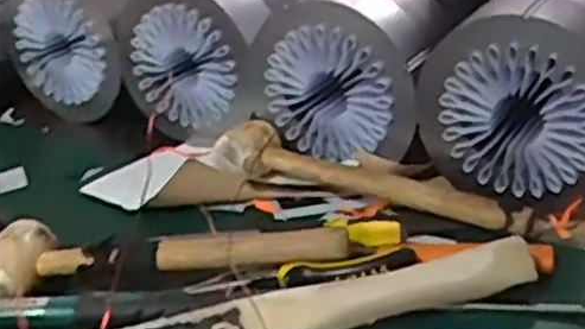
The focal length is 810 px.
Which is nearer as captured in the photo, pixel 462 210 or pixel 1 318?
pixel 1 318

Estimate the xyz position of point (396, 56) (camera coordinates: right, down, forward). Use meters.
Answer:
(0.081, -0.084, 0.629)

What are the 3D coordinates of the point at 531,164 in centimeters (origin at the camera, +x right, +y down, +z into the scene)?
(17.7, 0.0, 59.5)

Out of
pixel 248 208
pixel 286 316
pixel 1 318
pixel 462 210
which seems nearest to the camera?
pixel 286 316

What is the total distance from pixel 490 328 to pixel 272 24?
311 millimetres

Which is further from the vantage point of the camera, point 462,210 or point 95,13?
point 95,13

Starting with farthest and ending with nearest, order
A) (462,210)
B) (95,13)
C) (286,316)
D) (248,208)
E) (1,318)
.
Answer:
1. (95,13)
2. (248,208)
3. (462,210)
4. (1,318)
5. (286,316)

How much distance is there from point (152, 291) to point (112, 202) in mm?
174

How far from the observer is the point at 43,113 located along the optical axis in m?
0.882

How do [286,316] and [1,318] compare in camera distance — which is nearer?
[286,316]

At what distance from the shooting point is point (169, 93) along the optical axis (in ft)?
2.555

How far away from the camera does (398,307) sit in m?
0.503

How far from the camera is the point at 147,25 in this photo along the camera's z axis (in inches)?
29.72

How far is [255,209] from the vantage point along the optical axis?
0.670 meters

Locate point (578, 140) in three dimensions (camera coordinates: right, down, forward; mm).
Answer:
(203, -17, 569)

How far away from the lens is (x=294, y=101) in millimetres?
691

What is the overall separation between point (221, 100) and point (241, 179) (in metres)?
0.111

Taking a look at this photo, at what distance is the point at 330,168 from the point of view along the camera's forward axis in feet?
2.178

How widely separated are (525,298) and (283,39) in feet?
0.930

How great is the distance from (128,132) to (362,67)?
1.022ft

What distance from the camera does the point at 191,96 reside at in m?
0.765

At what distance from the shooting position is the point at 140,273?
21.80 inches
